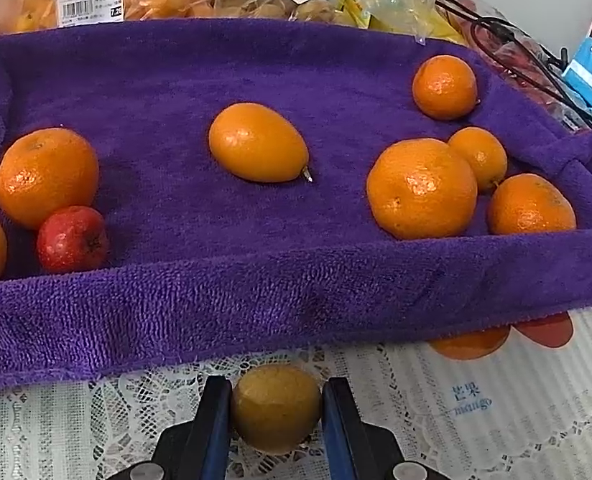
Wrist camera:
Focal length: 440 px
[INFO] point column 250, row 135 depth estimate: 6.8 in
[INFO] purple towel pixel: column 212, row 297
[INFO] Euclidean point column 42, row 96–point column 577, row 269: 11.3 in
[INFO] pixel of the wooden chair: no wooden chair in view
